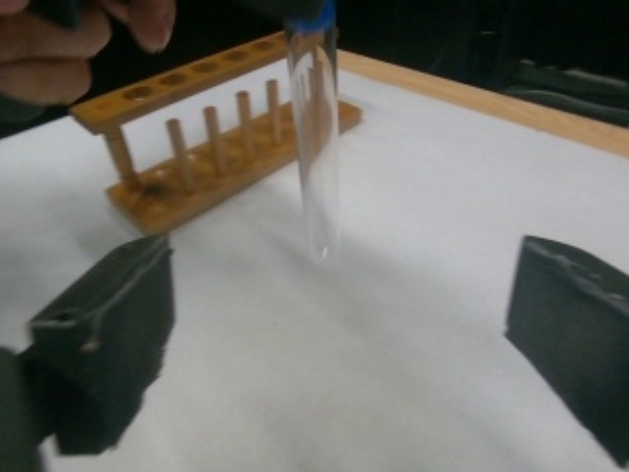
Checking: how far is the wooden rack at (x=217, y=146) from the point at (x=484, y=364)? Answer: 9.2 inches
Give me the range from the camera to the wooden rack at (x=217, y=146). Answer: 12.7 inches
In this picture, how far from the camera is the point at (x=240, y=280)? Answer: 10.9 inches
